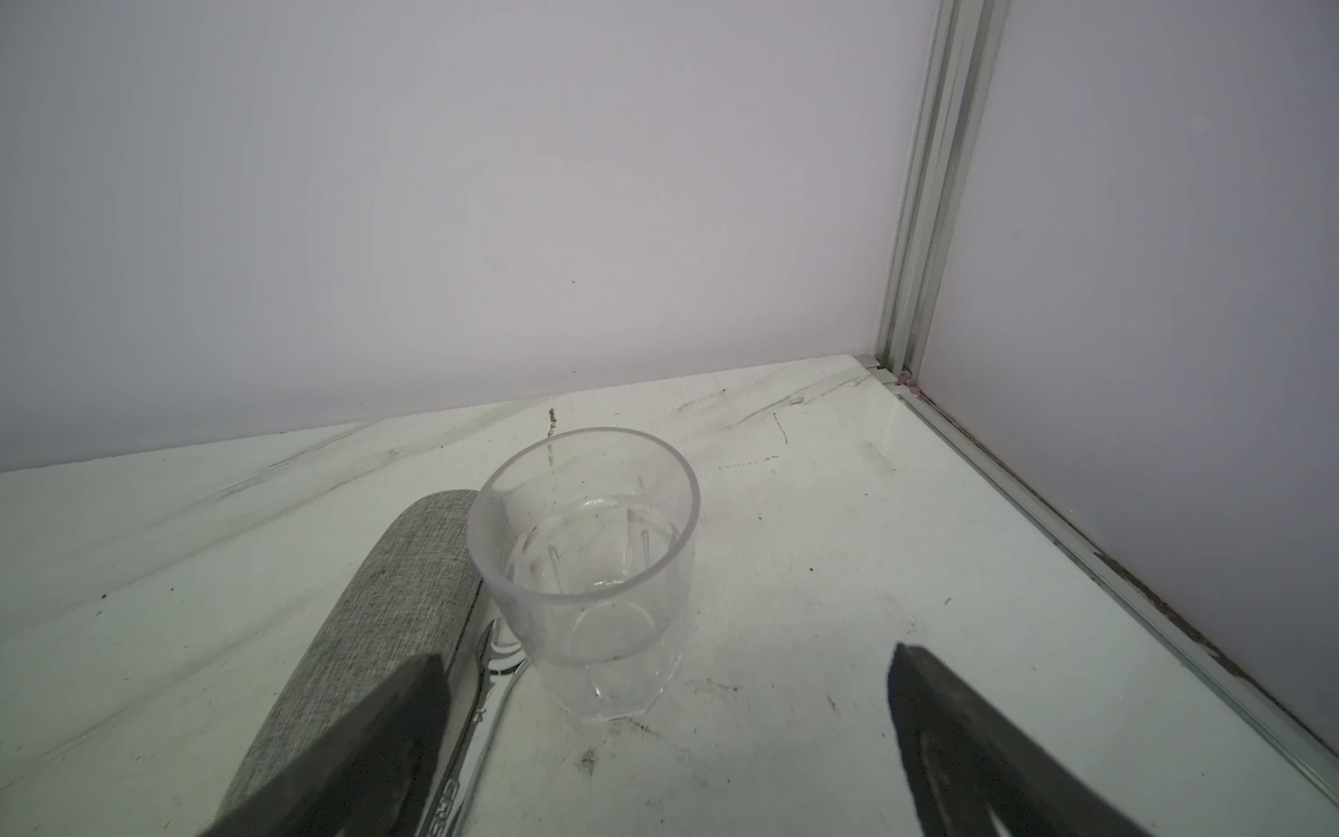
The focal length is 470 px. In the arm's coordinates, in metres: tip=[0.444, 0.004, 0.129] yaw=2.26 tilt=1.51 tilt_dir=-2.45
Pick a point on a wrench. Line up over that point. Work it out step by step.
Wrench: at (478, 740)
Spot straight below the gripper: below the picture
Offset right in the picture ≈ -0.078 m
Offset up in the picture ≈ 0.044 m
Picture right, in the arm's axes = (cos(yaw), sin(yaw)) = (cos(2.26), sin(2.26)) = (-0.636, 0.772)
Picture up, in the arm's axes = (-sin(yaw), cos(yaw)) = (-0.772, -0.636)
Move = offset right × picture right + offset up × picture up = -0.078 × (-0.636, 0.772) + 0.044 × (-0.772, -0.636) = (0.016, -0.088) m
Goal = tip + move = (0.444, 0.004) + (0.016, -0.088) = (0.460, -0.084) m
Length of the move = √(0.016² + (-0.088)²) = 0.089 m
Lined up already (within 0.02 m)? 0.089 ≥ 0.02, so no
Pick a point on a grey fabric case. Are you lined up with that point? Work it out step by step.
Grey fabric case: at (377, 637)
Spot straight below the gripper: below the picture
Offset right in the picture ≈ -0.119 m
Offset up in the picture ≈ 0.065 m
Picture right, in the arm's axes = (cos(yaw), sin(yaw)) = (cos(2.26), sin(2.26)) = (-0.636, 0.772)
Picture up, in the arm's axes = (-sin(yaw), cos(yaw)) = (-0.772, -0.636)
Move = offset right × picture right + offset up × picture up = -0.119 × (-0.636, 0.772) + 0.065 × (-0.772, -0.636) = (0.026, -0.133) m
Goal = tip + move = (0.444, 0.004) + (0.026, -0.133) = (0.470, -0.129) m
Length of the move = √(0.026² + (-0.133)²) = 0.136 m
Lined up (within 0.02 m)? 0.136 ≥ 0.02, so no
